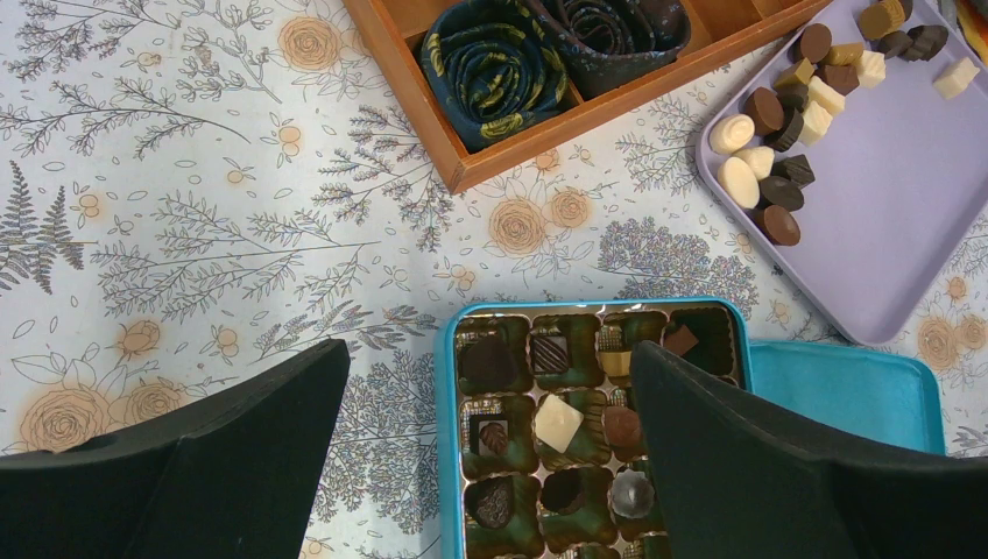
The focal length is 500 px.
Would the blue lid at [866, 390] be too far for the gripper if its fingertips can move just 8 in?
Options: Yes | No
Yes
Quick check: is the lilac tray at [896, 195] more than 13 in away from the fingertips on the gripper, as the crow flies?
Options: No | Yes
Yes
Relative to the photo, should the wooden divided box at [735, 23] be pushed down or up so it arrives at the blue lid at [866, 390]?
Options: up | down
down
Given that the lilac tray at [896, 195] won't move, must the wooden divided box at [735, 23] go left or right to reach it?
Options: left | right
right
